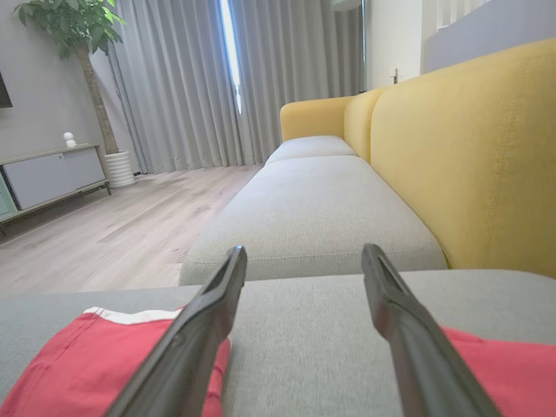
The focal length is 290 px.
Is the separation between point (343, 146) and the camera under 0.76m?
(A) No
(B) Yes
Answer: A
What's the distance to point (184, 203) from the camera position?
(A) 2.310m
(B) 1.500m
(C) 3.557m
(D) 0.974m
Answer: A
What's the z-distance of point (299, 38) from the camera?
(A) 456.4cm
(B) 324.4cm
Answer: B
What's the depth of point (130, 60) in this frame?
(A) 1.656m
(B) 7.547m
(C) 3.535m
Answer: C
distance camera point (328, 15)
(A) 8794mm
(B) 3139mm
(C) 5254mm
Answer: B
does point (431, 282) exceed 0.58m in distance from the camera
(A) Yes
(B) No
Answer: B
